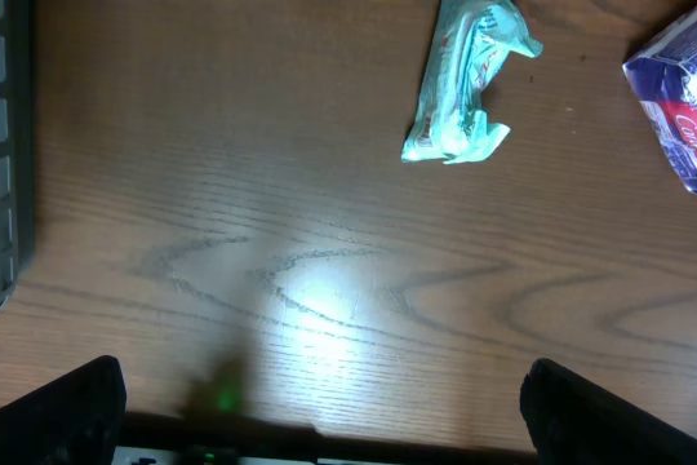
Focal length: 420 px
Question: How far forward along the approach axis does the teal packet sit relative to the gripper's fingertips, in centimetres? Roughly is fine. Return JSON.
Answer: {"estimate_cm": 20}

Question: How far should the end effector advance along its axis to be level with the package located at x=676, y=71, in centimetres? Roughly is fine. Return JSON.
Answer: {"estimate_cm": 21}

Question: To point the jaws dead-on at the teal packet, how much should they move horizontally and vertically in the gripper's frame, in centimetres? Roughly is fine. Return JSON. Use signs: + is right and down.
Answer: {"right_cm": 10, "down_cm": -7}

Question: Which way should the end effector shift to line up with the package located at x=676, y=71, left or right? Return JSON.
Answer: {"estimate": "right"}

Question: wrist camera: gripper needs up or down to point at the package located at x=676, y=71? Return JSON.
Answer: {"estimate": "up"}

